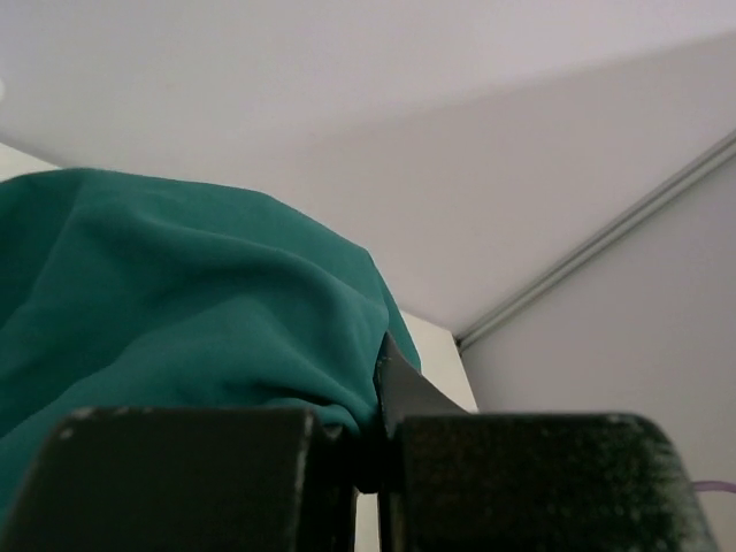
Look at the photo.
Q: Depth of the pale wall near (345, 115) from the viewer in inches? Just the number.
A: 23.6
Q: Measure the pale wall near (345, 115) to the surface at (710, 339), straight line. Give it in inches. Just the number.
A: 25.2
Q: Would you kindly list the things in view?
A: Teal cloth, black gripper jaws, pale panels, a grey rail and part of a pinkish-purple strand
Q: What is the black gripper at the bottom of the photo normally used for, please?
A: Grasping and holding objects
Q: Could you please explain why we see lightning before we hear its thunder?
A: Light travels through air much faster than sound does, so the flash reaches us first.
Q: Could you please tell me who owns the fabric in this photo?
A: I'm afraid I can't tell who owns the fabric from a photo.
